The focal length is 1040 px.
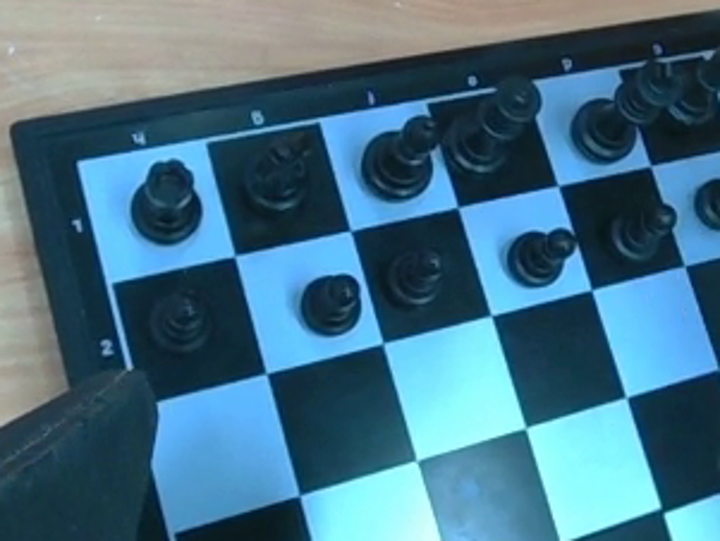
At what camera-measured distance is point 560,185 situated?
29.4 cm

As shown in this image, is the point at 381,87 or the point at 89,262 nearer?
the point at 89,262

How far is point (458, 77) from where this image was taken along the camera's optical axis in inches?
11.65

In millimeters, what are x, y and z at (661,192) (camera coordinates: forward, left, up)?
(301, -90, 23)

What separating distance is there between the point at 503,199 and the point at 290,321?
0.229ft

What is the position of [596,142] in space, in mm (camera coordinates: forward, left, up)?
(292, -68, 37)

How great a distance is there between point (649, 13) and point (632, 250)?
0.095 meters

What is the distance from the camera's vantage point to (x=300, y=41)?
0.306 m

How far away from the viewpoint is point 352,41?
1.017ft

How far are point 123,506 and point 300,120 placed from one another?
0.160 m

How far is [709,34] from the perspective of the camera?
32.0 centimetres

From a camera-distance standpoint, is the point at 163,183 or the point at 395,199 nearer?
the point at 163,183

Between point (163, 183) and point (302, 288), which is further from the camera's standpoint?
point (302, 288)

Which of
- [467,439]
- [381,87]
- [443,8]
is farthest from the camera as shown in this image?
[443,8]

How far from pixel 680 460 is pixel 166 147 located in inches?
6.41

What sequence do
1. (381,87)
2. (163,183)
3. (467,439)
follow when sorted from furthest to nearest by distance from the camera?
1. (381,87)
2. (467,439)
3. (163,183)

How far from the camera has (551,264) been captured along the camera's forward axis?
0.276 meters

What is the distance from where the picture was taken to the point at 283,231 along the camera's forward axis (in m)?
0.273

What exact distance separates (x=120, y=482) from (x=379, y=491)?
0.131 metres

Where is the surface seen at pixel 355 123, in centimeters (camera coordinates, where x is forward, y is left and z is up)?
(28.5, 0.1, 4.0)

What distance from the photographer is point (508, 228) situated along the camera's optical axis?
0.942 ft

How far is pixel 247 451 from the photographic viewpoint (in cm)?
25.7

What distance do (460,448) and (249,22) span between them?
136mm
